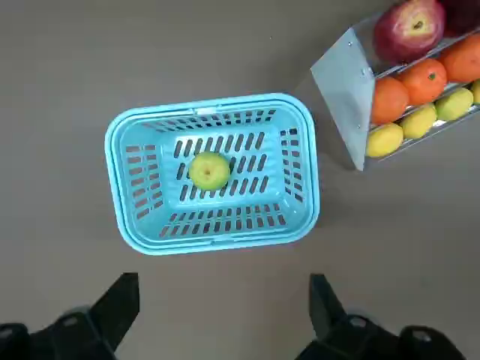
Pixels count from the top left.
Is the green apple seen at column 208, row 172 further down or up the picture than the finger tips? Up
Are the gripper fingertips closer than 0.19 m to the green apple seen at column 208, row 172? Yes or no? No
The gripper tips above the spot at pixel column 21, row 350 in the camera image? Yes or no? Yes
